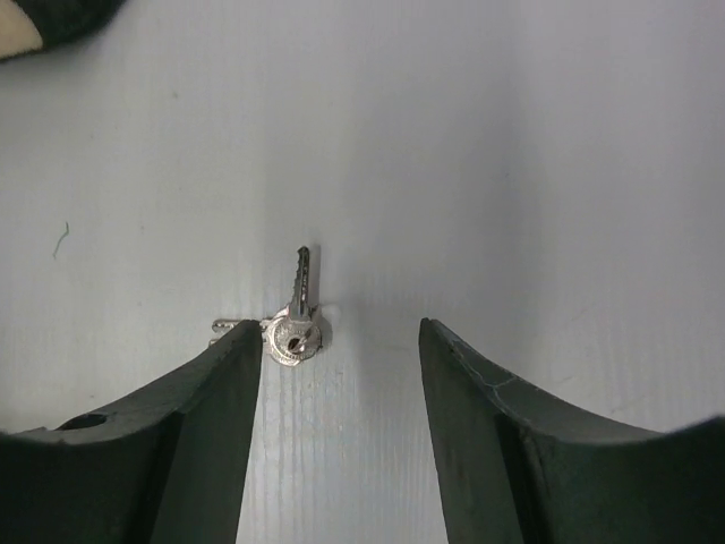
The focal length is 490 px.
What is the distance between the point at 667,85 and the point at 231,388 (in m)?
0.172

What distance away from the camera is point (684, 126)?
168mm

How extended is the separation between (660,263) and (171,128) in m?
0.196

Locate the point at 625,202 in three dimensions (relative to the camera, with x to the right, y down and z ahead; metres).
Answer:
(0.091, -0.024, 0.172)

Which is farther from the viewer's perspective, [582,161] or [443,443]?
[582,161]

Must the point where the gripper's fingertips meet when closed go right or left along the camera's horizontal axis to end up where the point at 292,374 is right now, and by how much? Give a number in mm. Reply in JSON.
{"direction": "left", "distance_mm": 21}

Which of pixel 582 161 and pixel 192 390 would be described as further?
pixel 582 161

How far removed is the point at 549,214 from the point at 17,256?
23.3cm

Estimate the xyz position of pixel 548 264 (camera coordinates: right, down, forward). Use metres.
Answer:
(0.066, -0.003, 0.176)

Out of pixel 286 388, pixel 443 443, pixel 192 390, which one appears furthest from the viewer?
pixel 286 388

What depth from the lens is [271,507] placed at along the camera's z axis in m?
0.195

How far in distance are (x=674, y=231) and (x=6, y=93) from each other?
28.9cm

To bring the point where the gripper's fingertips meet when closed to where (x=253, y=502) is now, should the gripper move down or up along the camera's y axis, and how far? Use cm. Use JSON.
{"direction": "down", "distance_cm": 7.5}

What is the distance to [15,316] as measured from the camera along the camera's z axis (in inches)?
8.71

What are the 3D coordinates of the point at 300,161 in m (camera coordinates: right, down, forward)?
(-0.025, -0.044, 0.195)

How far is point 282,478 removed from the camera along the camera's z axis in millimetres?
194

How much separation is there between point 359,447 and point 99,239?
0.144 meters

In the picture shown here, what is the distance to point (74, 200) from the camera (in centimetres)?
21.6

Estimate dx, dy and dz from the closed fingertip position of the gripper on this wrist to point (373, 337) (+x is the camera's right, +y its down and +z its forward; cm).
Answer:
(1.1, 0.8, 3.9)

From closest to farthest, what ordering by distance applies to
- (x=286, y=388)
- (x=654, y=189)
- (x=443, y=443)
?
(x=443, y=443) < (x=654, y=189) < (x=286, y=388)

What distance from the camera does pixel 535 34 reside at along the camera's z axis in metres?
0.178

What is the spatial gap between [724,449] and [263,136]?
0.188m

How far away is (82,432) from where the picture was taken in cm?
6.3

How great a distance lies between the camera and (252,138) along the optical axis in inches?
7.84

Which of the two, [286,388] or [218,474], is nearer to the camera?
[218,474]

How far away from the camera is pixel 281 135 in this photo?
19.7 centimetres

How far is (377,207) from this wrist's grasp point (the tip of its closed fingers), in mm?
59
